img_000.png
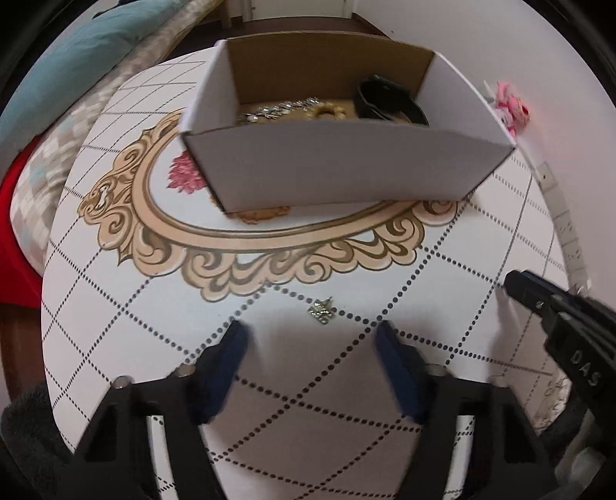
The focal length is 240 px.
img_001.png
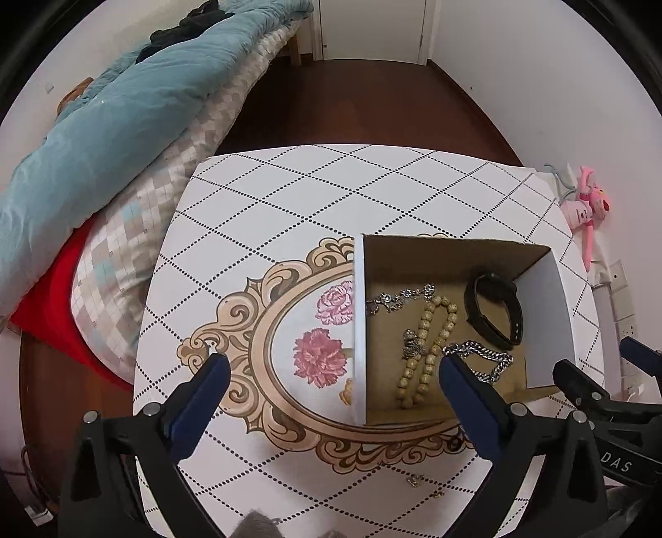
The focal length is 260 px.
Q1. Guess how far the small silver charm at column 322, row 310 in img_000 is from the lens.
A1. I'd estimate 12.9 cm.

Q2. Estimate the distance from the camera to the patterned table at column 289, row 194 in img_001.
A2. It's about 27.4 cm away.

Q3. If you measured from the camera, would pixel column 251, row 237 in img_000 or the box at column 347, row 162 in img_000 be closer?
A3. That would be the box at column 347, row 162 in img_000.

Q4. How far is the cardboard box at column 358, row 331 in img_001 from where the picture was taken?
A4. Estimated at 14.1 cm.

